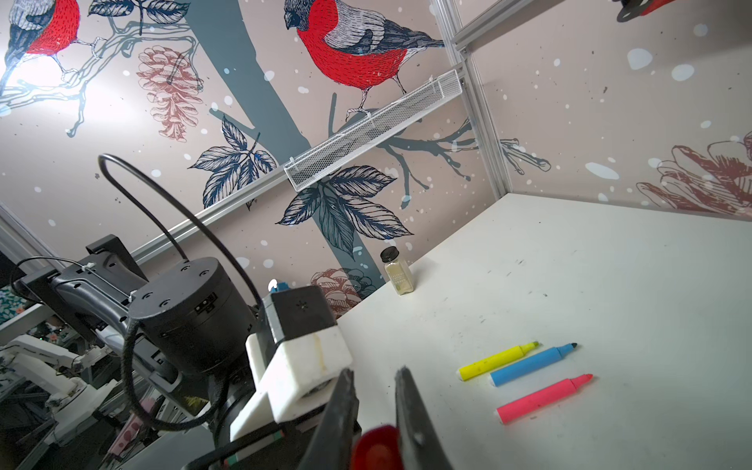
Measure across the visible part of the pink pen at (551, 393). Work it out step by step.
Real span ≈ 12.0 cm
Edge pixels: (499, 417), (592, 375)
Span in the image = √((592 - 499)² + (417 - 375)²) = 102 px
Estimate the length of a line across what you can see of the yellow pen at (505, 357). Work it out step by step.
Real span ≈ 12.1 cm
Edge pixels: (458, 376), (538, 345)
Span in the image = √((538 - 458)² + (376 - 345)²) = 86 px
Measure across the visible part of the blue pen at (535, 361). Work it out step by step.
Real span ≈ 12.0 cm
Edge pixels: (491, 380), (576, 345)
Span in the image = √((576 - 491)² + (380 - 345)²) = 92 px
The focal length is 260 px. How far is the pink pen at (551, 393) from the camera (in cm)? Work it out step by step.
Distance = focal length × real span / span in the image = 260 × 12.0 / 102 = 30.6 cm
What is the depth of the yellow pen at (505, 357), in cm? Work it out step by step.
Distance = focal length × real span / span in the image = 260 × 12.1 / 86 = 36.6 cm
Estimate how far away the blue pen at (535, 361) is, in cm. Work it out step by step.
Distance = focal length × real span / span in the image = 260 × 12.0 / 92 = 33.9 cm
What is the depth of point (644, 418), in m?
0.270
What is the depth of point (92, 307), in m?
0.281
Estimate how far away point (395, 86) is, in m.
0.687
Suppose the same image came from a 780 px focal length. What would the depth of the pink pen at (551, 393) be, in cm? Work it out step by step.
Distance = focal length × real span / span in the image = 780 × 12.0 / 102 = 91.8 cm
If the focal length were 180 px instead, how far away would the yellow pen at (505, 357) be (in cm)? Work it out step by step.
Distance = focal length × real span / span in the image = 180 × 12.1 / 86 = 25.3 cm
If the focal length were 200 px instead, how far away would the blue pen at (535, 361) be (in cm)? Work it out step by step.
Distance = focal length × real span / span in the image = 200 × 12.0 / 92 = 26.1 cm
